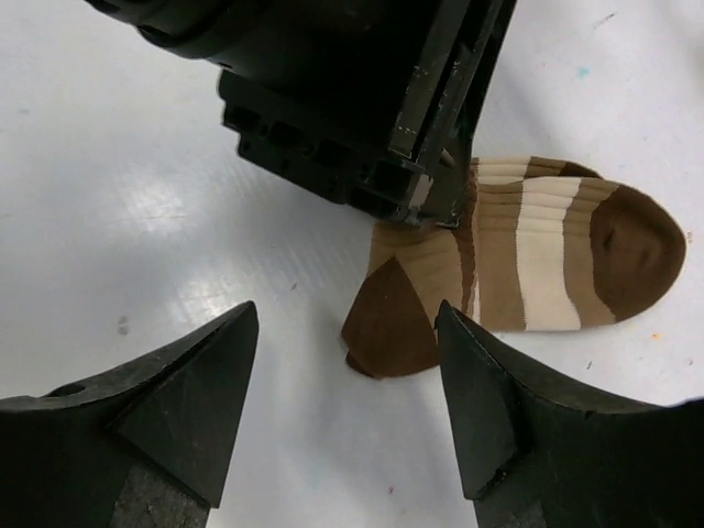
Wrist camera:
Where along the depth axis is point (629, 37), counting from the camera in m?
about 0.232 meters
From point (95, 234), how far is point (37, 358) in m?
about 0.064 meters
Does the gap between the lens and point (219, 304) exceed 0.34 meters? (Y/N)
N
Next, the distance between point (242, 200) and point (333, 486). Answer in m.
about 0.145 meters
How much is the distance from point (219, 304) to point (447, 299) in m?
about 0.110 meters
